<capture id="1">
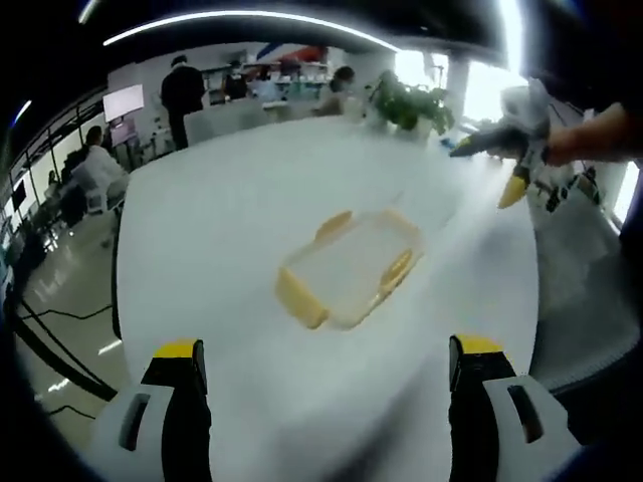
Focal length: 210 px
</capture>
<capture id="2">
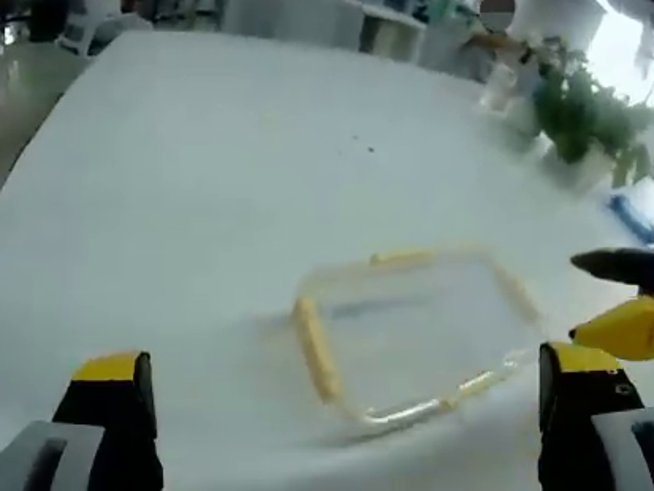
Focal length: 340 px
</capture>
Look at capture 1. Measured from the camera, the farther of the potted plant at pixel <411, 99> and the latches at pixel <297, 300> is the potted plant.
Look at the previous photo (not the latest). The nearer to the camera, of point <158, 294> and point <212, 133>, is point <158, 294>.
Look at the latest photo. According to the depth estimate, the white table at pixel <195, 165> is 36.7 centimeters from the camera.
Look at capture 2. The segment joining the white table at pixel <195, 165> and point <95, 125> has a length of 18.4 centimeters.
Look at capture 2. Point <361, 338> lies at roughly 27.0 centimeters from the camera.
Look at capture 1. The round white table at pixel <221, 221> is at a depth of 31.5 centimeters.
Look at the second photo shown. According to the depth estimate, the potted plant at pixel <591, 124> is 53.9 centimeters from the camera.
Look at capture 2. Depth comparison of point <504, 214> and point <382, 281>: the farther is point <504, 214>.
